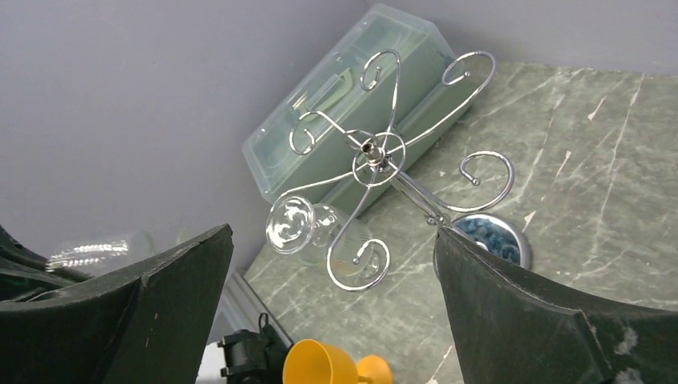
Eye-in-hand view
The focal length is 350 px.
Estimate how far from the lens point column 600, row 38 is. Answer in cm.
53.2 centimetres
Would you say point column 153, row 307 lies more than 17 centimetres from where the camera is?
nope
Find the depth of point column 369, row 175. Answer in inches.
13.2 inches
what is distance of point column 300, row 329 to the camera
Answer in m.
0.693 metres
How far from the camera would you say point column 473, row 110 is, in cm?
68.6 centimetres
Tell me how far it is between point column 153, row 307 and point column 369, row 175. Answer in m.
0.260 metres
